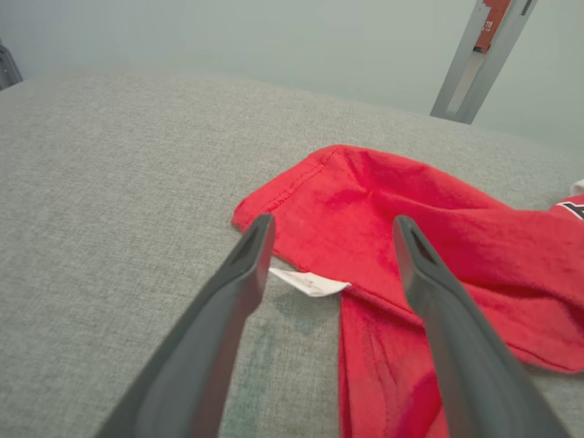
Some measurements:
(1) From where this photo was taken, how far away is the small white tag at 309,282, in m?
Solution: 0.147 m
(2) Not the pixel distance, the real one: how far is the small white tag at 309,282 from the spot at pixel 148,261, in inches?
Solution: 3.4 in
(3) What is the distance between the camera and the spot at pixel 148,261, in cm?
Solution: 16.5 cm
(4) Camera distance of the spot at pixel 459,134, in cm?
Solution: 30.7 cm
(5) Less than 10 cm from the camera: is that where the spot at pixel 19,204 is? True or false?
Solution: False
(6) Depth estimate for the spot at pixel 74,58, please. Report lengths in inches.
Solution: 26.6 in
